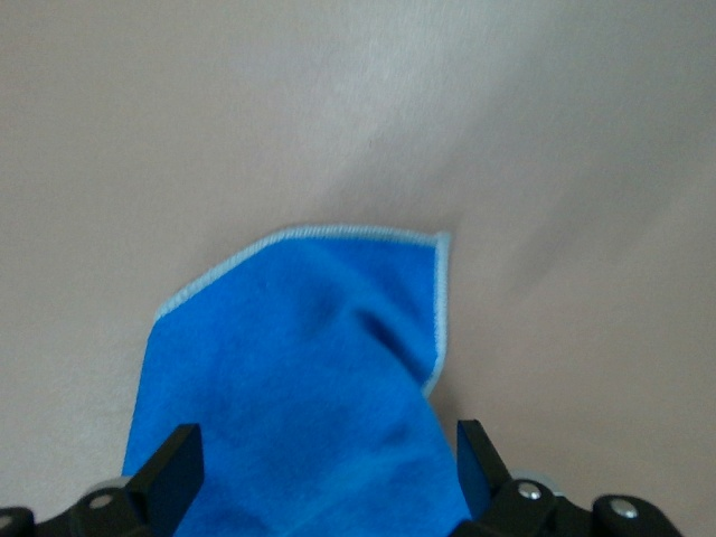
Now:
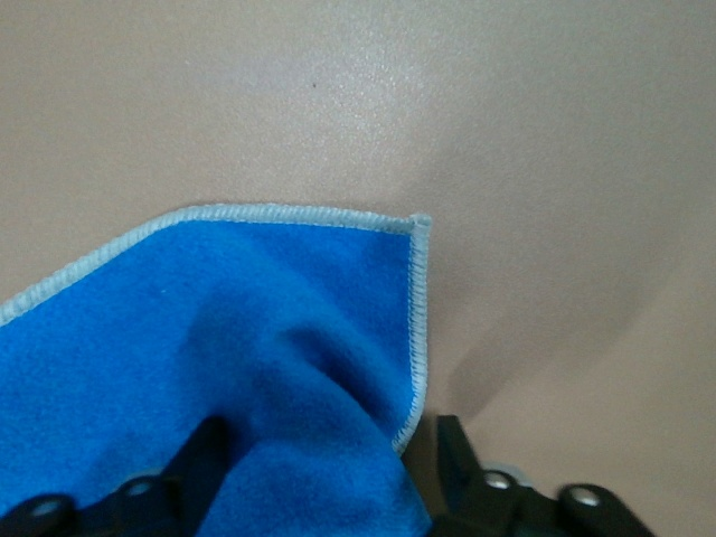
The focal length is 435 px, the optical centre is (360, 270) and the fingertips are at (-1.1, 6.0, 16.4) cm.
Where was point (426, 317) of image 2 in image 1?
[446, 302]
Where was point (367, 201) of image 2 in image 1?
[407, 221]
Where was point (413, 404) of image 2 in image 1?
[436, 363]
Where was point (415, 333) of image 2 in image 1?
[438, 315]
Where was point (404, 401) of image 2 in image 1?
[430, 359]
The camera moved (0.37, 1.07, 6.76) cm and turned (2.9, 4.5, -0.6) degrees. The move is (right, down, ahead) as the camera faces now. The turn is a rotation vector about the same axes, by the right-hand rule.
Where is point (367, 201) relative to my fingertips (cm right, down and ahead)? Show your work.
Match in image 1: (407, 221)
Lens distortion: small
Without the rotation = (407, 221) rotated by (-2.9, -4.5, 0.6) degrees = (373, 244)
Shift in y = 244 - 201 = 43 px
Pixels from centre = 244 - 270 = -26 px
Depth = (focal length · move down - pixels from centre · move ahead) / shift = (435 · 1.07 - (-26) · 6.76) / 43 = (465.45 - (-175.76)) / 43 = 641.21 / 43 = 14.9 cm
Right of the camera = (x - centre x) · depth / focal length = (367 - 360) · 14.9 / 435 = 0.2 cm
Down from the camera = (y - centre y) · depth / focal length = (201 - 270) · 14.9 / 435 = -2.4 cm
Offset = (right, down, depth) - fingertips = (0.2, -2.4, 14.9) - (-1.1, 6.0, 16.4) = (1.3, -8.4, -1.5) cm
Would the fingertips close on that exact spot? no
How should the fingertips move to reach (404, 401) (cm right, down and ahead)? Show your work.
Match in image 1: (430, 359)
Lens distortion: small
Without the rotation = (430, 359) rotated by (-2.9, -4.5, 0.6) degrees = (395, 382)
Shift in y = 382 - 401 = -19 px
Pixels from centre = 382 - 270 = 112 px
Depth = (focal length · move down - pixels from centre · move ahead) / shift = (435 · 1.07 - 112 · 6.76) / (-19) = (465.45 - 757.12) / (-19) = -291.67 / (-19) = 15.4 cm
Right of the camera = (x - centre x) · depth / focal length = (404 - 360) · 15.4 / 435 = 1.6 cm
Down from the camera = (y - centre y) · depth / focal length = (401 - 270) · 15.4 / 435 = 4.6 cm
Offset = (right, down, depth) - fingertips = (1.6, 4.6, 15.4) - (-1.1, 6.0, 16.4) = (2.7, -1.4, -1.0) cm
Would the fingertips close on that exact spot? maybe
